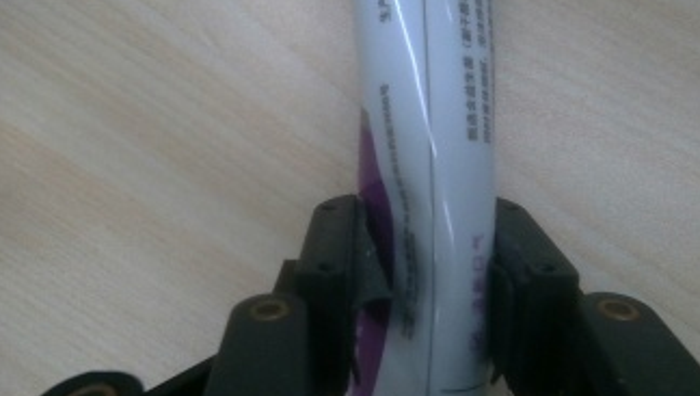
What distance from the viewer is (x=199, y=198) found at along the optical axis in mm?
125

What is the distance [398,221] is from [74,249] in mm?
97

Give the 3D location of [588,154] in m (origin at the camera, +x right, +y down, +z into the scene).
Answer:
(0.057, -0.010, 0.110)

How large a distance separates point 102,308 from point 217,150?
0.054m

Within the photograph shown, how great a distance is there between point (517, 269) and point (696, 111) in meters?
0.072

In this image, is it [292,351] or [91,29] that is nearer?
[292,351]

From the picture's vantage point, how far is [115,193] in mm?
128

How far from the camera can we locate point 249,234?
123mm

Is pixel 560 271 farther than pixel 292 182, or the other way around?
pixel 292 182

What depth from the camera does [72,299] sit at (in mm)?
131

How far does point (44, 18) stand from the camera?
0.129m

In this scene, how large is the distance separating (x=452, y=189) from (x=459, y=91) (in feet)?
0.052

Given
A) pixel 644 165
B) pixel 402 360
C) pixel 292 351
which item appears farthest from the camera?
pixel 644 165

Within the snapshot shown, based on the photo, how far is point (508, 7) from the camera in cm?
11.1

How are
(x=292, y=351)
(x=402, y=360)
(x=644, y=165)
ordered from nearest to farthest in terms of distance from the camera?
(x=292, y=351) < (x=402, y=360) < (x=644, y=165)

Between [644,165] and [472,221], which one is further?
[644,165]

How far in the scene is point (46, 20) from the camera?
0.129 metres

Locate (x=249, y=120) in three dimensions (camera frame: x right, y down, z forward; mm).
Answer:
(-26, -20, 122)

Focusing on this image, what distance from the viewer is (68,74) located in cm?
12.9

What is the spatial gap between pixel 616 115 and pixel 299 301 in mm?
88

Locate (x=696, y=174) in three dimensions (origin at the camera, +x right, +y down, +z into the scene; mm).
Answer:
(82, -6, 106)

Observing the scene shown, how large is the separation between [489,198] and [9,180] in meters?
0.129

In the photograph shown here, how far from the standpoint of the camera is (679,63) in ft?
0.348
